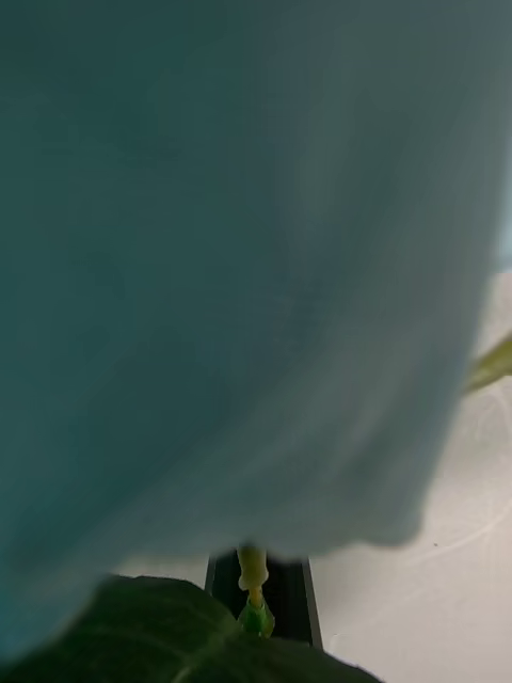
Range to the spot at <349, 519> in cm? 12.6cm
Which has the lower depth value, the spot at <198, 299> or the spot at <424, 488>? the spot at <198, 299>
Work out how far the spot at <475, 475> is from the camera's viewpoint. Measure in cm. 11.7cm
In this picture, how far from the camera is the spot at <494, 411> in cm? 11.6cm
